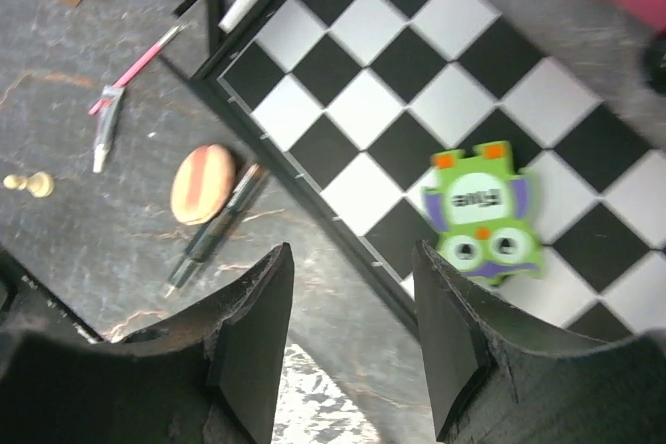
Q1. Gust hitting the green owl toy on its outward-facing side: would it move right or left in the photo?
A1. Left.

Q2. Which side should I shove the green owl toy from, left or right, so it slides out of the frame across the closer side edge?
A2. Left.

